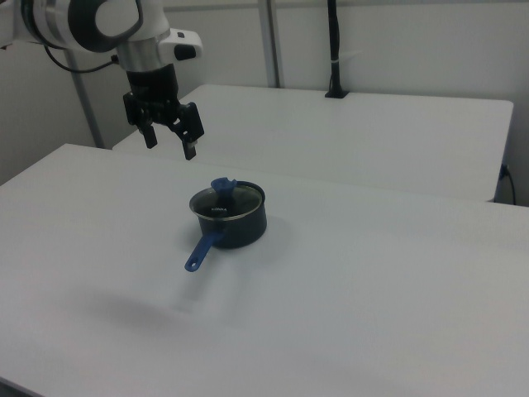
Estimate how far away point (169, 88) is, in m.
0.797
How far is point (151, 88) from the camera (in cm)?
78.3
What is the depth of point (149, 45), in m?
0.737
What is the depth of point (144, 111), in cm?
84.0
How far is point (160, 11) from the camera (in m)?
0.739
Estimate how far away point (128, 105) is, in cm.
86.6
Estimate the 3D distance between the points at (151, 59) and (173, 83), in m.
0.062
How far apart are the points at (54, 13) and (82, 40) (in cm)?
4.7
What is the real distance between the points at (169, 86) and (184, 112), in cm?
4.7
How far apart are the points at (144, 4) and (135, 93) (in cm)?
14.5
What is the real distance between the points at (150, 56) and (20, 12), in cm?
17.9
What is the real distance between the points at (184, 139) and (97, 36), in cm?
23.3
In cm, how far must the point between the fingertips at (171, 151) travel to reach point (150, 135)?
5.0
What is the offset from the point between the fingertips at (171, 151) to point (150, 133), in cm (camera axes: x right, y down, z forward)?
-3.8, -3.3, 0.6
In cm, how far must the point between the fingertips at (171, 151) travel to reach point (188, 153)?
5.1
